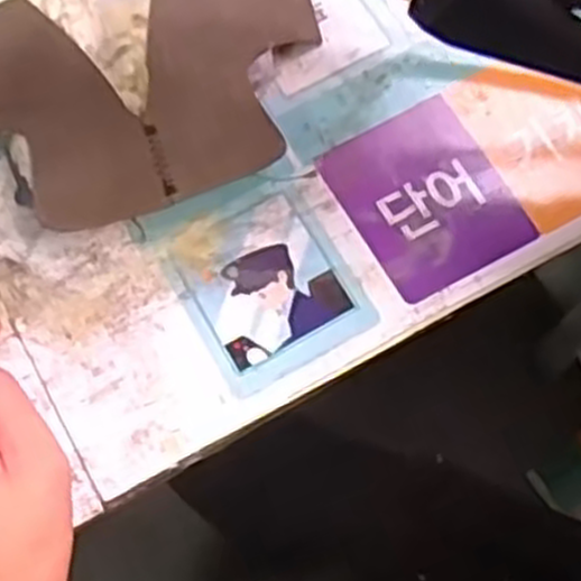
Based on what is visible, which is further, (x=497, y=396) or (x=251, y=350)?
(x=497, y=396)

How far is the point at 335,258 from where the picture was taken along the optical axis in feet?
1.321

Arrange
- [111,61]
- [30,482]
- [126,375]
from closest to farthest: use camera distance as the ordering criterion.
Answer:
[30,482] < [126,375] < [111,61]

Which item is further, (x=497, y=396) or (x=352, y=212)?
(x=497, y=396)

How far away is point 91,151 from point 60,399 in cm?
11.0

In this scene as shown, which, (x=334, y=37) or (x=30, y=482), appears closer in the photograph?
(x=30, y=482)

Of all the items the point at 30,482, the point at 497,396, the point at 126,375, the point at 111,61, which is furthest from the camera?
the point at 497,396

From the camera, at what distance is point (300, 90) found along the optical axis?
0.439 metres

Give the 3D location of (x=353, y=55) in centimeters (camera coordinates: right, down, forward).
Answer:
(3.0, -11.3, 44.3)

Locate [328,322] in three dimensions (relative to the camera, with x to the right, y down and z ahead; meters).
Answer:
(0.016, 0.015, 0.393)

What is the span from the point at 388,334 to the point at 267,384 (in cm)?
5.7

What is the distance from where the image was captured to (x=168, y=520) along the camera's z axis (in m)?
1.093

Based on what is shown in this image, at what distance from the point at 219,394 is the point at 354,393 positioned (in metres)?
0.802

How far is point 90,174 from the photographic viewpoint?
15.60 inches

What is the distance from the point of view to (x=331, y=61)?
1.454ft

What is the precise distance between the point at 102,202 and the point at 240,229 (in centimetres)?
6.3

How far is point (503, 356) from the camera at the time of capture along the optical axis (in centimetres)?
114.3

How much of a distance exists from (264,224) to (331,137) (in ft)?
0.178

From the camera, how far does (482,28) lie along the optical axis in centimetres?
29.4

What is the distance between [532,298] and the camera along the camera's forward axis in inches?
44.43

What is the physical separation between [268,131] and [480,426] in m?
0.824

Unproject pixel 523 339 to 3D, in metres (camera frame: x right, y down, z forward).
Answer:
(0.294, 0.063, 1.135)

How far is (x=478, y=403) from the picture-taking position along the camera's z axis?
3.775 ft
